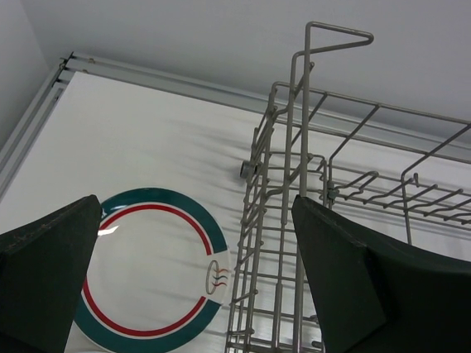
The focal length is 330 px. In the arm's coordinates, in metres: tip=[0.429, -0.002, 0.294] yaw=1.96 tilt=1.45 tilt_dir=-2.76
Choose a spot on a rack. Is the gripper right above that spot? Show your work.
Rack: at (285, 332)
Spot straight below the gripper: (173, 307)
Offset right in the picture ≈ 0.134 m
Offset up in the picture ≈ -0.027 m
Picture right, in the arm's axes = (cos(yaw), sin(yaw)) = (cos(1.96), sin(1.96)) = (-0.379, 0.925)
Picture up, in the arm's axes = (-sin(yaw), cos(yaw)) = (-0.925, -0.379)
Move = offset right × picture right + offset up × picture up = 0.134 × (-0.379, 0.925) + (-0.027) × (-0.925, -0.379) = (-0.026, 0.134) m
Goal = tip + move = (0.429, -0.002) + (-0.026, 0.134) = (0.403, 0.132) m
Distance to move = √((-0.026)² + 0.134²) = 0.136 m
Lined up (within 0.02 m)? 0.136 ≥ 0.02, so no
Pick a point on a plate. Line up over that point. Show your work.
Plate: at (155, 288)
Spot straight below the gripper: (173, 307)
Offset right in the picture ≈ -0.023 m
Offset up in the picture ≈ 0.021 m
Picture right, in the arm's axes = (cos(yaw), sin(yaw)) = (cos(1.96), sin(1.96)) = (-0.379, 0.925)
Picture up, in the arm's axes = (-sin(yaw), cos(yaw)) = (-0.925, -0.379)
Move = offset right × picture right + offset up × picture up = -0.023 × (-0.379, 0.925) + 0.021 × (-0.925, -0.379) = (-0.011, -0.029) m
Goal = tip + move = (0.429, -0.002) + (-0.011, -0.029) = (0.418, -0.031) m
Distance to move = √((-0.011)² + (-0.029)²) = 0.031 m
Lined up before moving (within 0.02 m)? 0.031 ≥ 0.02, so no
